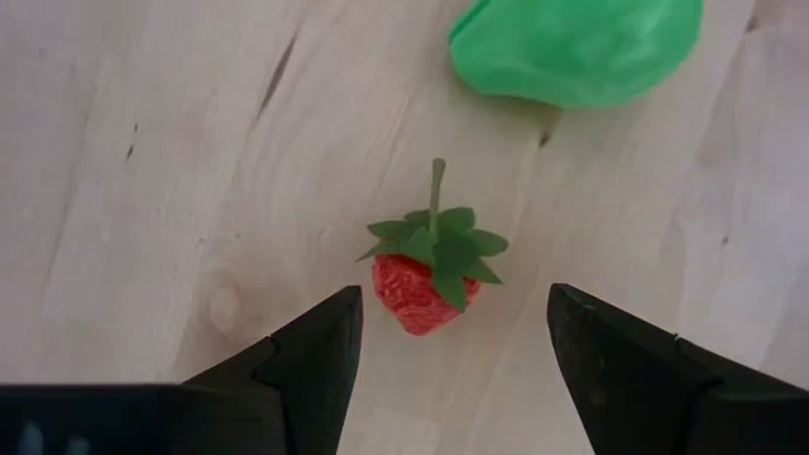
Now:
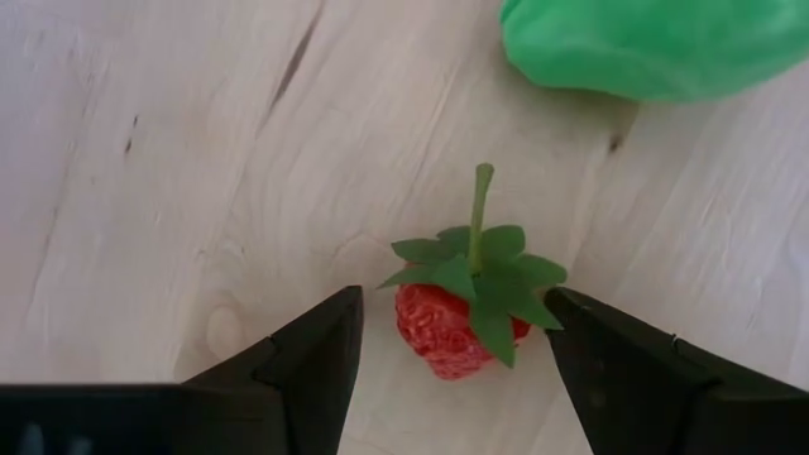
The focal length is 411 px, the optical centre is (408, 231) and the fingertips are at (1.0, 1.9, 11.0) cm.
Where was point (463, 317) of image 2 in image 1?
[426, 278]
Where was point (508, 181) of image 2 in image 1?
[459, 171]
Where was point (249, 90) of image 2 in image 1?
[238, 98]
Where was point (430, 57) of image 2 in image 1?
[394, 70]
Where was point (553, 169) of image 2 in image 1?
[494, 162]
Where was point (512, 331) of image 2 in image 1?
[464, 287]
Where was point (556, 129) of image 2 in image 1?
[496, 128]
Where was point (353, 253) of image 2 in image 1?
[335, 234]
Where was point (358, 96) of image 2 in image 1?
[333, 103]
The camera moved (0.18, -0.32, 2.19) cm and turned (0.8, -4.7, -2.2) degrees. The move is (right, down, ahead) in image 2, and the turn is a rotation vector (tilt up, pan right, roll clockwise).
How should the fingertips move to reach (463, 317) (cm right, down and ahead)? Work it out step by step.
In image 1: (426, 278)
Lens distortion: small
Without the rotation = (426, 278) rotated by (-0.8, 4.7, 2.2) degrees = (458, 285)
Parallax in y = 285 − 317 = -32 px
Pixels from centre = 285 − 231 = 54 px
Depth = (focal length × move down − pixels from centre × move ahead) / parallax = (411 × (-0.32) − 54 × 2.19) / (-32) = (-131.52 − 118.26) / (-32) = -249.78 / (-32) = 7.8 cm
Right of the camera = (x − centre x) × depth / focal length = (463 − 408) × 7.8 / 411 = 1.0 cm
Down from the camera = (y − centre y) × depth / focal length = (317 − 231) × 7.8 / 411 = 1.6 cm
Offset = (right, down, depth) − fingertips = (1.0, 1.6, 7.8) − (1.0, 1.9, 11.0) = (0.0, -0.3, -3.2) cm
Between the fingers? maybe
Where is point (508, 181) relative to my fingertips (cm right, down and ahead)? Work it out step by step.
In image 1: (459, 171)
Lens distortion: small
Without the rotation = (459, 171) rotated by (-0.8, 4.7, 2.2) degrees = (496, 179)
Parallax in x = 496 − 508 = -12 px
Pixels from centre = 496 − 408 = 88 px
Depth = (focal length × move right − pixels from centre × move ahead) / parallax = (411 × 0.18 − 88 × 2.19) / (-12) = (73.98 − 192.72) / (-12) = -118.74 / (-12) = 9.9 cm
Right of the camera = (x − centre x) × depth / focal length = (508 − 408) × 9.9 / 411 = 2.4 cm
Down from the camera = (y − centre y) × depth / focal length = (181 − 231) × 9.9 / 411 = -1.2 cm
Offset = (right, down, depth) − fingertips = (2.4, -1.2, 9.9) − (1.0, 1.9, 11.0) = (1.4, -3.1, -1.1) cm
Between the fingers? no
